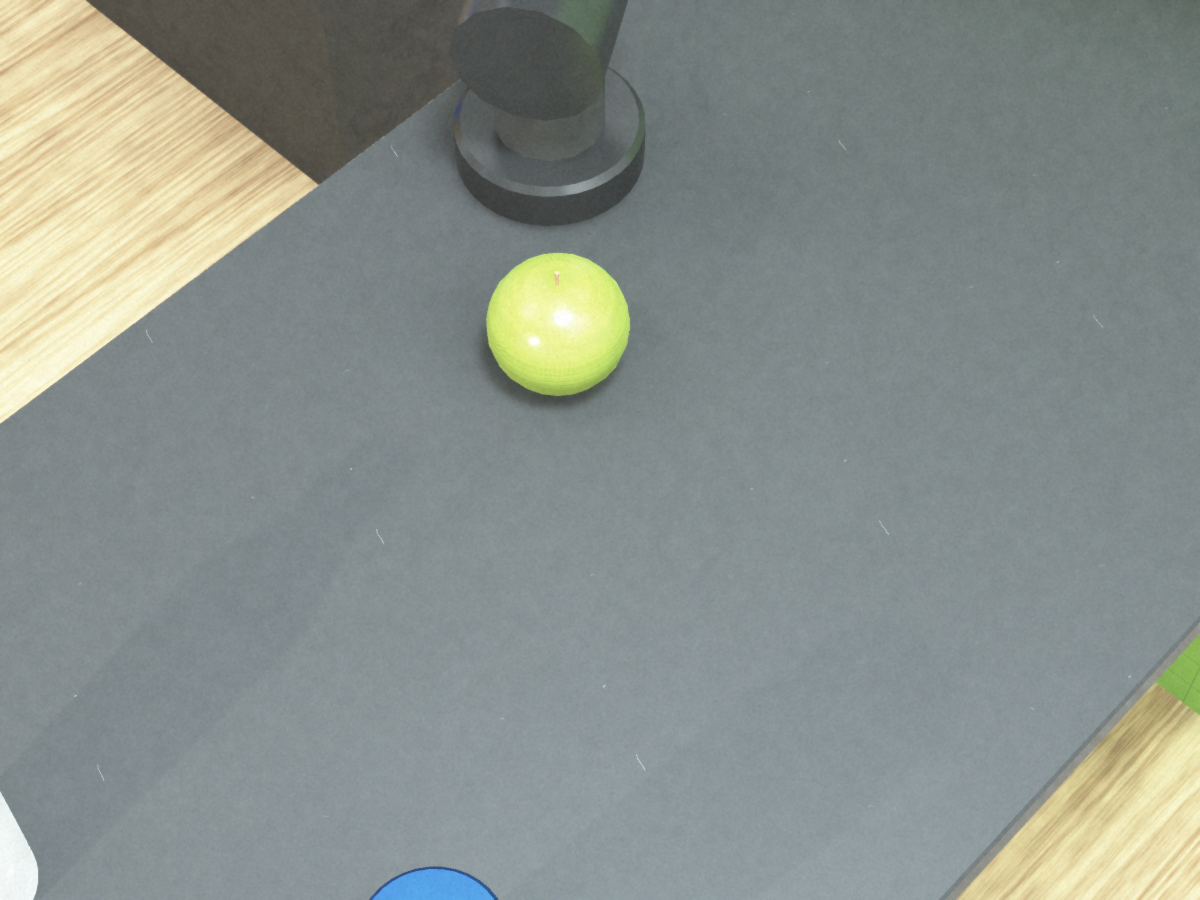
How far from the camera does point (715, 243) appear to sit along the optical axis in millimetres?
1308

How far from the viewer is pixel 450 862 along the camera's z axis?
43.02 inches

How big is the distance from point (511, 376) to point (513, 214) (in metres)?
0.131

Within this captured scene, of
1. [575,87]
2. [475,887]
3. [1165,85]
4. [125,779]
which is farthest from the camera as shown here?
[1165,85]

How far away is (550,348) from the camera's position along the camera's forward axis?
1.192 m

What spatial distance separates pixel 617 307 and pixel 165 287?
123.1cm

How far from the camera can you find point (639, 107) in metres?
1.322

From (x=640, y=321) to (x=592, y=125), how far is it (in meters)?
0.119

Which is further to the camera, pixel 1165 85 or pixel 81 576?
pixel 1165 85

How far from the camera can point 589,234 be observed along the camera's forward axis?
131.1 cm

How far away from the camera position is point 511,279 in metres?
1.211

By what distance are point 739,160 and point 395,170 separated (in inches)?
8.25

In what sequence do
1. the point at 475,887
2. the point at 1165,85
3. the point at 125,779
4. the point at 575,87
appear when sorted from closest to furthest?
1. the point at 475,887
2. the point at 125,779
3. the point at 575,87
4. the point at 1165,85

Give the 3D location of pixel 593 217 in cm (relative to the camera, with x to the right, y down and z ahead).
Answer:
(-0.4, -13.9, 131.3)

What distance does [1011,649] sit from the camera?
45.64 inches

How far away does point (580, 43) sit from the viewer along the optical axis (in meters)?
1.187

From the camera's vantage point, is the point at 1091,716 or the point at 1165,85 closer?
the point at 1091,716

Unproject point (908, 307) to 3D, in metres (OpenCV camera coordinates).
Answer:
(0.180, -0.083, 1.282)

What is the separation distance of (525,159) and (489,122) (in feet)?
0.119

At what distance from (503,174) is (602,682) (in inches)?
12.68

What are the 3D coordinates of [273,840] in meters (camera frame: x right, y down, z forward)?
(-0.163, 0.195, 1.099)

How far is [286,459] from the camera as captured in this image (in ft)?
4.012

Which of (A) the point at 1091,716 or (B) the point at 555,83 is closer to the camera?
(A) the point at 1091,716
